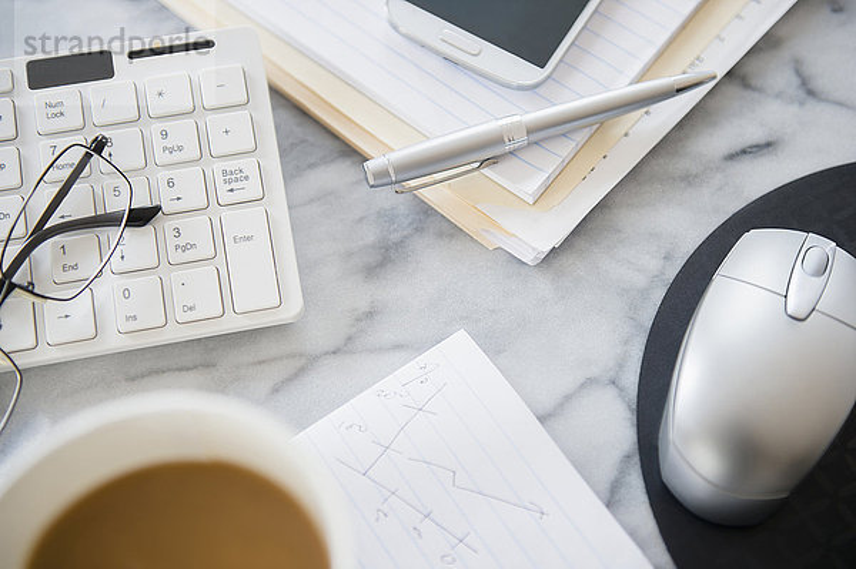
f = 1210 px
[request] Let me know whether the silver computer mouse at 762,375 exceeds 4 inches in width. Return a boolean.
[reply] false
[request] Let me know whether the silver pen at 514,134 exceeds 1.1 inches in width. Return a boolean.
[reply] false
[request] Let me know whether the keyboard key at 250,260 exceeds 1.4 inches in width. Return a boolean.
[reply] false
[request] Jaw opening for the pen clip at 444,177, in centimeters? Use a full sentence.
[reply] The estimated width of the pen clip at 444,177 is 0.4 centimeters.
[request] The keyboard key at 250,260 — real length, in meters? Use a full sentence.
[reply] The actual length of the keyboard key at 250,260 is close to 0.035 meters.
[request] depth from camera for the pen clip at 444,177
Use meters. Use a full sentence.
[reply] The pen clip at 444,177 sits 0.443 meters from the camera.
